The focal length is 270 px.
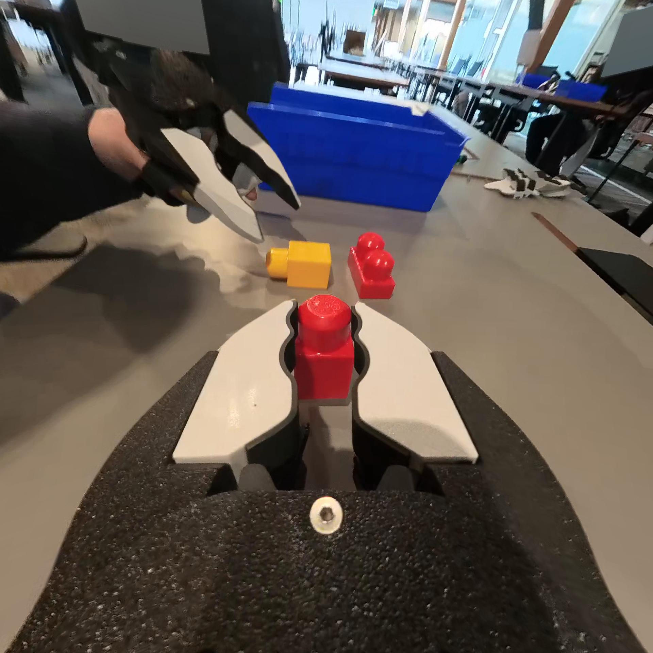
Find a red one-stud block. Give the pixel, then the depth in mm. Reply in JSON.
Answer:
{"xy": [324, 353], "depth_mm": 140}

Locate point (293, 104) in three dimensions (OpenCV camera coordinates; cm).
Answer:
(-5.9, -39.5, 48.8)

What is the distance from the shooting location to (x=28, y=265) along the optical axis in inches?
45.13

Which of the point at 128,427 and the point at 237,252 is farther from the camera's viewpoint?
the point at 237,252

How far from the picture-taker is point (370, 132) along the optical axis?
34.5cm

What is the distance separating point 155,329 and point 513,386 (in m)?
0.278

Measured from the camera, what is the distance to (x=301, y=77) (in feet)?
7.875

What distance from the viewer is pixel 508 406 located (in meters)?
0.200

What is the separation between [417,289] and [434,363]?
0.697 ft

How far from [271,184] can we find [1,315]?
23.6 cm

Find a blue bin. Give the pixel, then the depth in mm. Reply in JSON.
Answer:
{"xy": [353, 148], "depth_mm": 361}

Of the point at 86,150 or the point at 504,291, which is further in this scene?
the point at 504,291

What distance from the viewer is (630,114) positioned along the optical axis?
2.415 meters

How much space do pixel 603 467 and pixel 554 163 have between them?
12.207 feet

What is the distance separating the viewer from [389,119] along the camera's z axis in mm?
499

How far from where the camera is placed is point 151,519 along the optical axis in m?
0.051

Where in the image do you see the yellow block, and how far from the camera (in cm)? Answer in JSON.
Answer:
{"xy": [305, 263], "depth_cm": 24.3}

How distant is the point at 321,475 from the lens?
0.152m

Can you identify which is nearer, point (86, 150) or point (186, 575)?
point (186, 575)

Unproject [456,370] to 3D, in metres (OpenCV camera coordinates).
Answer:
(0.040, 0.014, 0.085)
